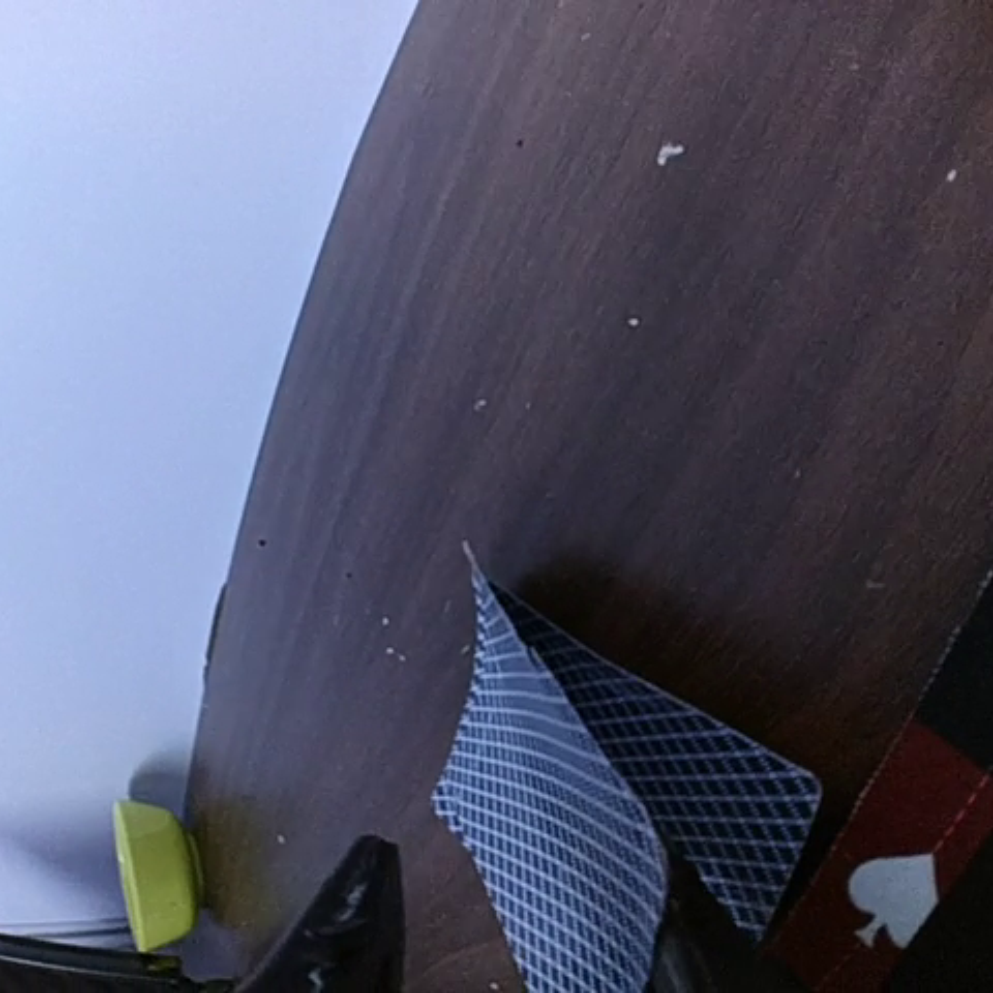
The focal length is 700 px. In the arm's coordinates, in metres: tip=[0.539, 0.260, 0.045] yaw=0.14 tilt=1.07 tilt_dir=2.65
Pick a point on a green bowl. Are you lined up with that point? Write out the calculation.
Green bowl: at (154, 869)
Going straight down, the gripper lands at: (592, 843)
Offset right in the image: about -0.370 m
Offset up in the image: about -0.144 m
Image right, in the arm's axes = (cos(yaw), sin(yaw)) = (cos(0.14), sin(0.14)) = (0.990, 0.140)
Image up, in the arm's axes = (-sin(yaw), cos(yaw)) = (-0.140, 0.990)
Move = offset right * image right + offset up * image up = -0.370 * (0.990, 0.140) + (-0.144) * (-0.140, 0.990) = (-0.346, -0.194) m
New position = tip + move = (0.539, 0.260) + (-0.346, -0.194) = (0.193, 0.066) m
Length of the move = sqrt((-0.346)^2 + (-0.194)^2) = 0.397 m
Lined up (within 0.02 m)? 0.397 >= 0.02, so no
